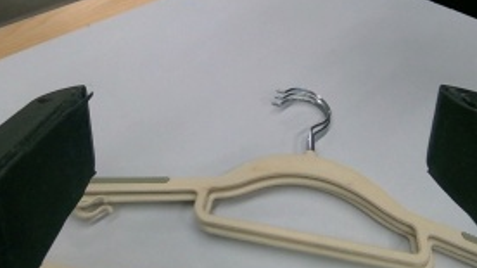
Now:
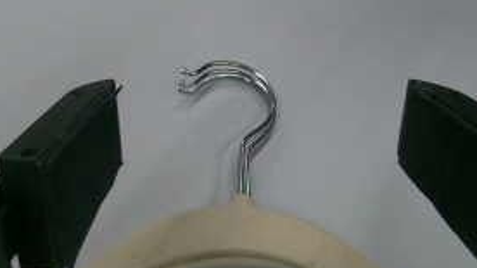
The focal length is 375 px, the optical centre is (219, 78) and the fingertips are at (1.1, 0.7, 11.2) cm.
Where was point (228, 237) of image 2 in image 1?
[303, 168]
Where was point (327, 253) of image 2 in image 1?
[359, 181]
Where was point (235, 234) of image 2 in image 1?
[307, 167]
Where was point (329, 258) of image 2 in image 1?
[359, 183]
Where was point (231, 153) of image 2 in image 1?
[303, 137]
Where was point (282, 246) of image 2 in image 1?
[333, 175]
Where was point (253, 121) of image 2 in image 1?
[316, 122]
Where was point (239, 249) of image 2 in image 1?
[308, 173]
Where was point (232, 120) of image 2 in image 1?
[304, 121]
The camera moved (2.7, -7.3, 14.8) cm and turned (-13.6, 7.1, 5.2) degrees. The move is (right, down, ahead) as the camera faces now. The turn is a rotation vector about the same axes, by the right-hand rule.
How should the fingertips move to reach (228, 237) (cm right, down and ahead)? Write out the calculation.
Same point in image 1: (303, 168)
Lens distortion: small
With the camera's turn undone = (303, 168) rotated by (13.6, -7.1, -5.2) degrees = (257, 71)
Shift in y = 71 - 237 = -166 px
Pixels from centre = 71 - 78 = -7 px
Depth = (focal length * move down - pixels from centre * move ahead) / shift = (375 * (-7.3) - (-7) * 14.8) / (-166) = (-2737.5 - (-103.6)) / (-166) = -2633.9 / (-166) = 15.9 cm
Right of the camera = (x - centre x) * depth / focal length = (228 - 219) * 15.9 / 375 = 0.4 cm
Down from the camera = (y - centre y) * depth / focal length = (237 - 78) * 15.9 / 375 = 6.7 cm
Offset = (right, down, depth) - fingertips = (0.4, 6.7, 15.9) - (1.1, 0.7, 11.2) = (-0.7, 6.0, 4.7) cm
Is that point where the fingertips would close? no
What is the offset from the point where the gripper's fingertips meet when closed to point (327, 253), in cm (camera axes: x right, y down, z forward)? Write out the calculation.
Same point in image 1: (359, 181)
Lens distortion: small
With the camera's turn undone = (359, 181) rotated by (13.6, -7.1, -5.2) degrees = (309, 77)
Shift in y = 77 - 253 = -176 px
Pixels from centre = 77 - 78 = -1 px
Depth = (focal length * move down - pixels from centre * move ahead) / shift = (375 * (-7.3) - (-1) * 14.8) / (-176) = (-2737.5 - (-14.8)) / (-176) = -2722.7 / (-176) = 15.5 cm
Right of the camera = (x - centre x) * depth / focal length = (327 - 219) * 15.5 / 375 = 4.5 cm
Down from the camera = (y - centre y) * depth / focal length = (253 - 78) * 15.5 / 375 = 7.2 cm
Offset = (right, down, depth) - fingertips = (4.5, 7.2, 15.5) - (1.1, 0.7, 11.2) = (3.4, 6.5, 4.3) cm
Is that point where the fingertips would close? no
